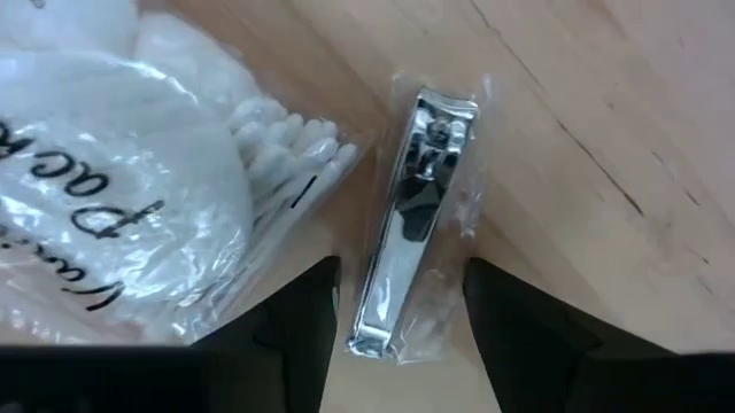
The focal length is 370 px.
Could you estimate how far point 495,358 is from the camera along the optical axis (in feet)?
0.28

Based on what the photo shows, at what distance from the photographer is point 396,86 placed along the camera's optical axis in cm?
8.9

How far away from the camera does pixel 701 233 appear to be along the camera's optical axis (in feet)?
0.32

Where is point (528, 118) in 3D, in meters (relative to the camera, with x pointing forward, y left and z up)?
(0.090, -0.039, 0.022)

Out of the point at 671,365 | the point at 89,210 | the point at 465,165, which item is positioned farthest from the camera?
the point at 465,165

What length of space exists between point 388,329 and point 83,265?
0.08 metres

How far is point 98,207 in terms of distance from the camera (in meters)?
0.07

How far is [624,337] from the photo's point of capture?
0.06 meters

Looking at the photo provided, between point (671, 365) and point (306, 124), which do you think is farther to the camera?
point (306, 124)

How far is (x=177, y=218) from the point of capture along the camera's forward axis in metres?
0.08

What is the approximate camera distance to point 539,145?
9.2 centimetres

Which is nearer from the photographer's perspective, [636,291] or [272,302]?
[272,302]

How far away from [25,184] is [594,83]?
121 mm

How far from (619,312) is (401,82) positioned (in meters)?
0.09

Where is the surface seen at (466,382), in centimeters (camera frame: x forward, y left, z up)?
(11.8, -3.1, -5.5)

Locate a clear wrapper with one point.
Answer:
[410,224]

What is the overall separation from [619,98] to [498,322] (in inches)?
2.37

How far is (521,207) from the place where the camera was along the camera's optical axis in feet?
0.32
